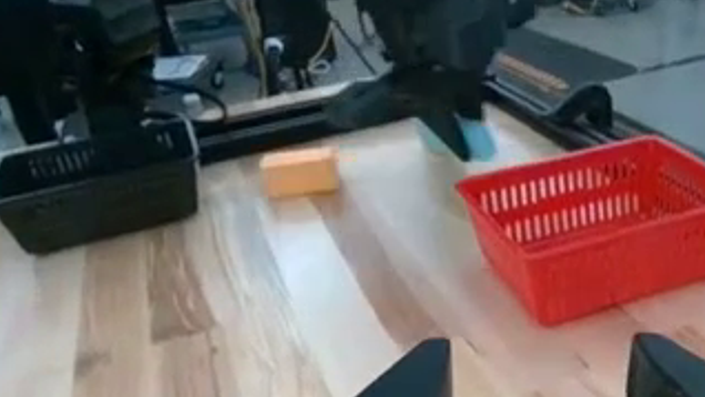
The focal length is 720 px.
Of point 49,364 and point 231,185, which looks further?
point 231,185

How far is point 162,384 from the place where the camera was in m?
0.41

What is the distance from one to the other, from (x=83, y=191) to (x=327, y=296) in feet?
0.69

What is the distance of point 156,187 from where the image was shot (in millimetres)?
579

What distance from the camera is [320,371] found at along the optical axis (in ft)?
1.31

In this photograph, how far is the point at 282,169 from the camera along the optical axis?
61.4 cm

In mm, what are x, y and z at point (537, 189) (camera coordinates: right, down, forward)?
(124, -6, 466)

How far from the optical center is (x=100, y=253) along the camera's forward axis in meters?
0.58

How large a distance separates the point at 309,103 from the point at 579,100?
290 millimetres

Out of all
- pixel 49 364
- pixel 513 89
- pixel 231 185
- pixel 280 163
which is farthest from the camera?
pixel 513 89

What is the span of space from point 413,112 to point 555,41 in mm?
3743

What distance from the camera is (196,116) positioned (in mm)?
798

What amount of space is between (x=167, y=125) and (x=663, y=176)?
1.391ft

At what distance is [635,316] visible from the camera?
39.0 centimetres

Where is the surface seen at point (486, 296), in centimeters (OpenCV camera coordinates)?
(8.4, 6.1, 43.8)

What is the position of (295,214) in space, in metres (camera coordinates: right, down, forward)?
(-0.043, 0.013, 0.592)

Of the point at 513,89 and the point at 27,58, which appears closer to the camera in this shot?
the point at 513,89

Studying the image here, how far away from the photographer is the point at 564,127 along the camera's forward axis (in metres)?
0.64

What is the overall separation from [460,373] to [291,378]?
0.305 feet

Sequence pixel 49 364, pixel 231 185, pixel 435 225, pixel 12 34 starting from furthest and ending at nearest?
pixel 12 34, pixel 231 185, pixel 435 225, pixel 49 364

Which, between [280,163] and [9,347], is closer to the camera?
[9,347]

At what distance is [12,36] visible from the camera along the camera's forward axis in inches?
40.54

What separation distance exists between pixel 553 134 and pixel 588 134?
0.120 ft
